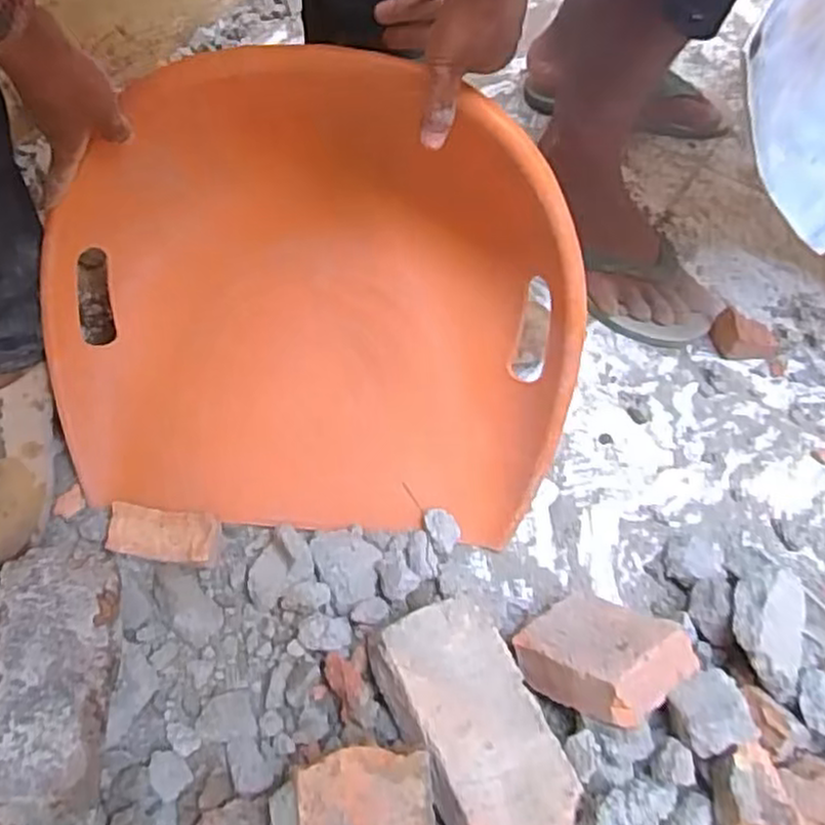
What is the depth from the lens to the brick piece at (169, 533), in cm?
61.5
